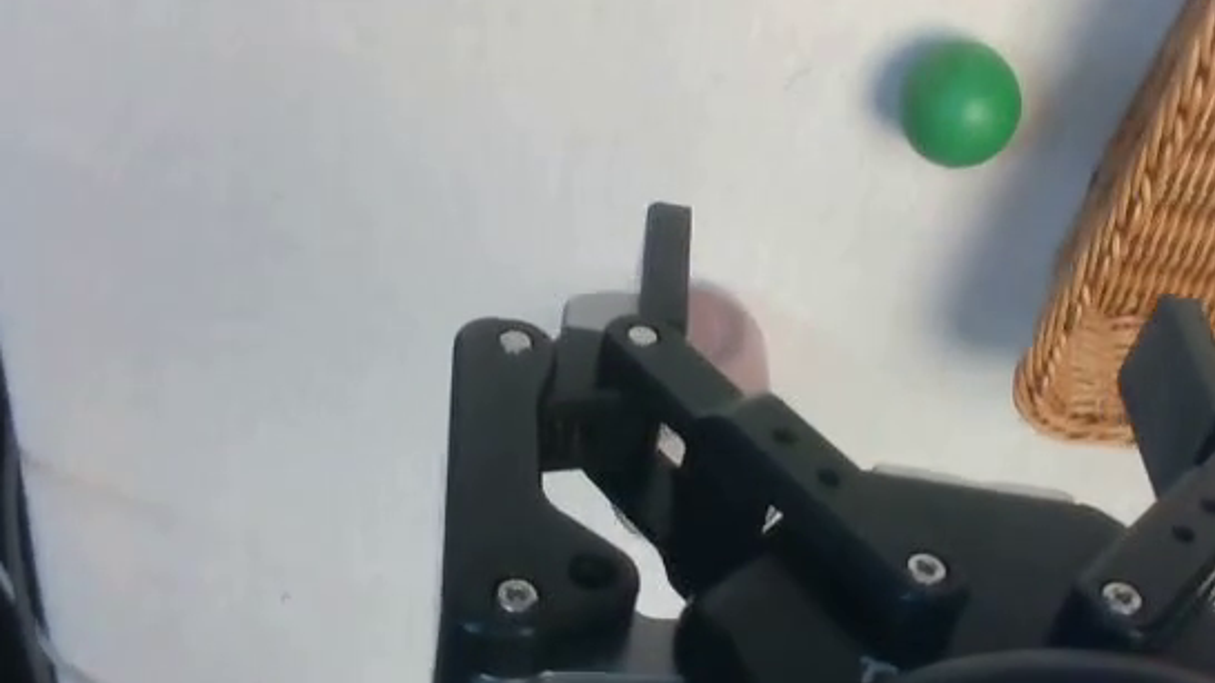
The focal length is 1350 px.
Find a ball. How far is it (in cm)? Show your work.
Position in the image: (960, 103)
Endpoints: (961, 41), (961, 165)
Apparent size = 165 - 41 = 124 px
Physical size ≈ 4.3 cm
Depth = focal length * physical size / apparent size = 1350 * 4.3 / 124 = 46.8 cm
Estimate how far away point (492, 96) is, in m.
0.509
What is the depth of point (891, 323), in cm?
59.5
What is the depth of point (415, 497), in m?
0.662
